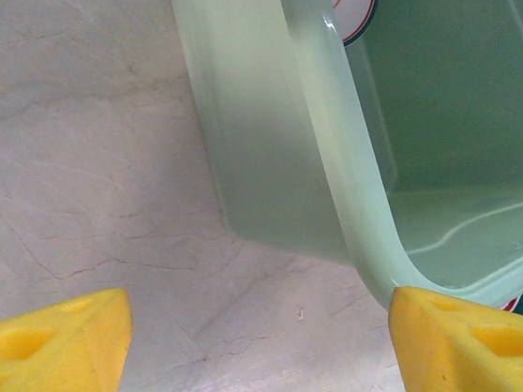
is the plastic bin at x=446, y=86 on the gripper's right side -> Yes.
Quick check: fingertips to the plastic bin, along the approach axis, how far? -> Counting only the direction the gripper points, the plastic bin is ahead of the jaw tips by 259 mm.
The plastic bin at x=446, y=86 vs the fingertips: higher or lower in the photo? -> The plastic bin at x=446, y=86 is higher in the photo.
